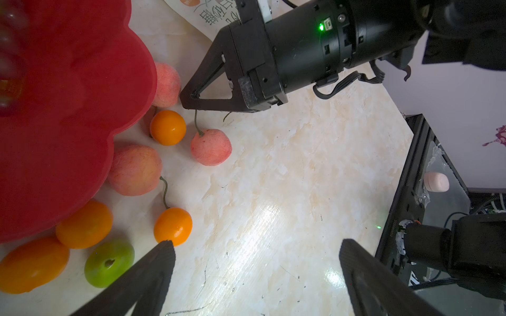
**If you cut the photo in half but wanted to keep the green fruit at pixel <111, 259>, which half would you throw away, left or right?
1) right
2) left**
1) right

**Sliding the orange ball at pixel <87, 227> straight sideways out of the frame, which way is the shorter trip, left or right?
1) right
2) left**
2) left

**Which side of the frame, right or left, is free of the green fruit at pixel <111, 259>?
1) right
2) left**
1) right

